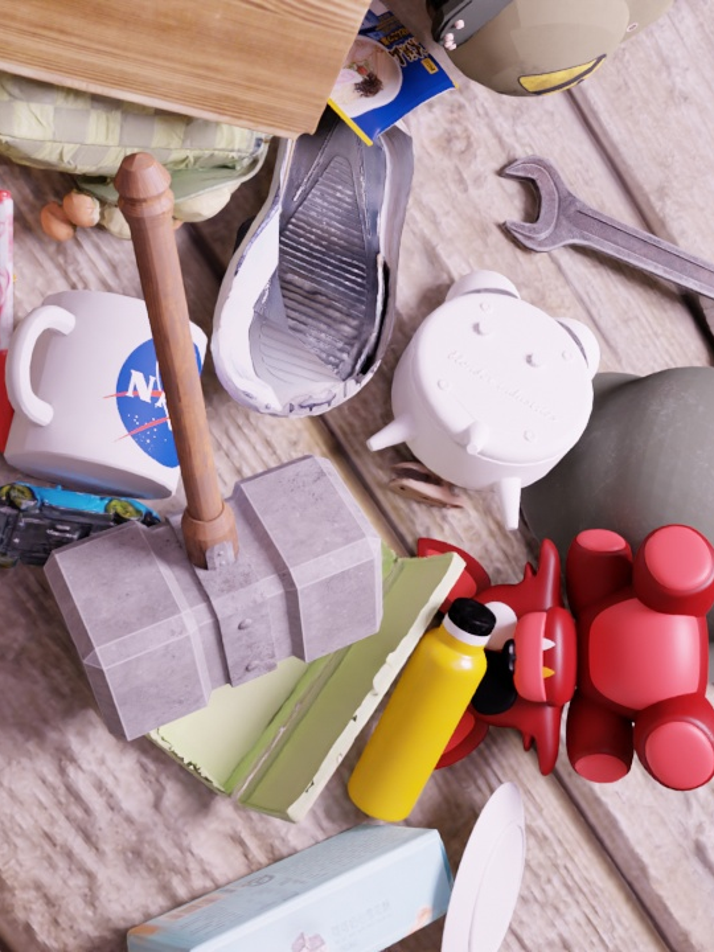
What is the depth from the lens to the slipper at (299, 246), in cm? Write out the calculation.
Edges: (341, 119), (275, 417)
Physical size across the view: about 19.1 cm
Apparent size = sqrt((341 - 275)^2 + (417 - 119)^2) = 305 px
Focal length: about 1210 px
Distance from the camera = focal length * physical size / apparent size = 1210 * 19.1 / 305 = 75.8 cm
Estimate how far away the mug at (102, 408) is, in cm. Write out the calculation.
Edges: (93, 290), (93, 492)
Physical size across the view: about 10.9 cm
Apparent size = 492 - 290 = 202 px
Distance from the camera = focal length * physical size / apparent size = 1210 * 10.9 / 202 = 65.3 cm
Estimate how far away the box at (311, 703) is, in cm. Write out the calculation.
Edges: (192, 774), (464, 564)
Physical size across the view: about 20.3 cm
Apparent size = sqrt((464 - 192)^2 + (774 - 564)^2) = 344 px
Distance from the camera = focal length * physical size / apparent size = 1210 * 20.3 / 344 = 71.4 cm
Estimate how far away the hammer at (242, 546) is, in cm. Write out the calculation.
Edges: (123, 161), (339, 651)
Physical size across the view: about 25.2 cm
Apparent size = sqrt((339 - 123)^2 + (651 - 161)^2) = 535 px
Distance from the camera = focal length * physical size / apparent size = 1210 * 25.2 / 535 = 57.0 cm
